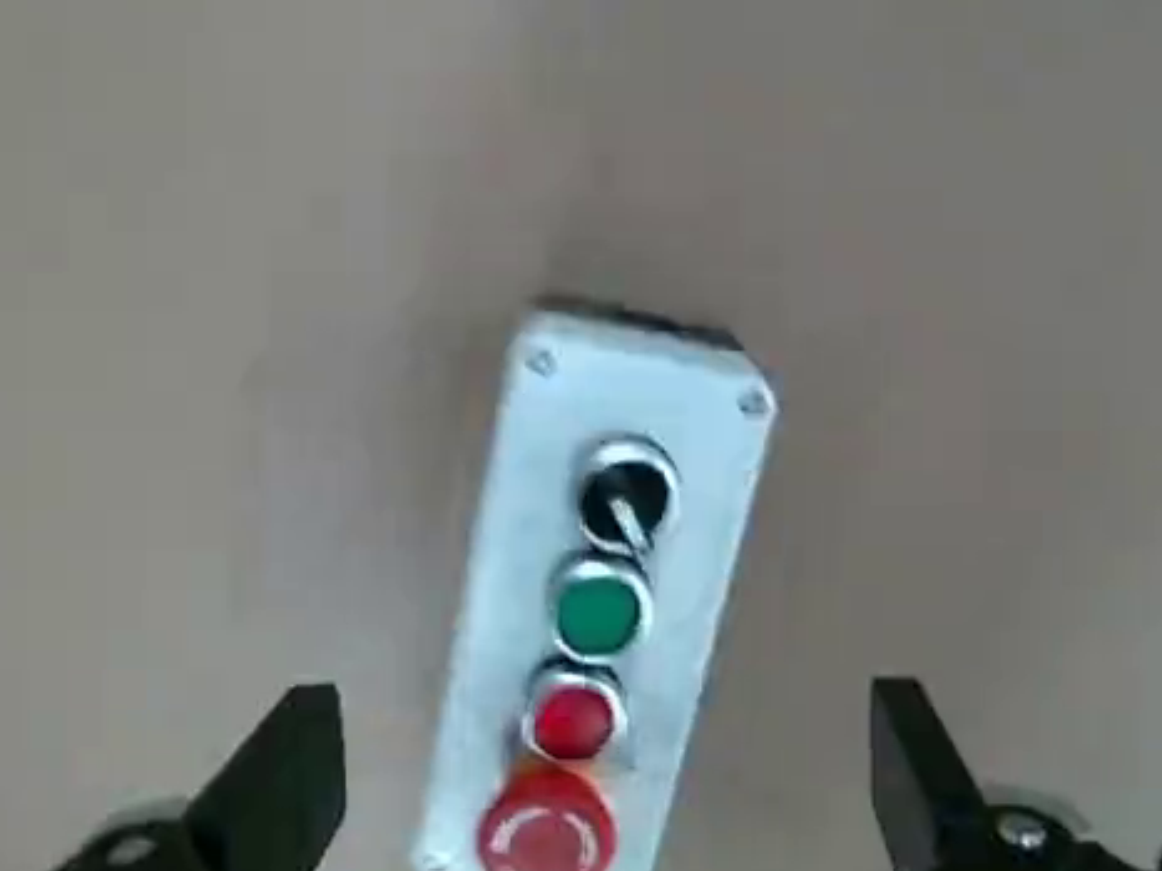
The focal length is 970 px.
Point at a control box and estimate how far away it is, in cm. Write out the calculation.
Location: (633, 419)
Endpoints: (465, 581), (716, 636)
Apparent size = sqrt((716 - 465)**2 + (636 - 581)**2) = 257 px
Physical size ~ 7.1 cm
Depth = focal length * physical size / apparent size = 970 * 7.1 / 257 = 26.8 cm
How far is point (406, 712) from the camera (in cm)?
34.1
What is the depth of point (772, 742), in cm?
35.5
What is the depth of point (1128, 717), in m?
0.36
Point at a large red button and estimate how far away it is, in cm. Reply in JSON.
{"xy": [546, 837], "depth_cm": 25.7}
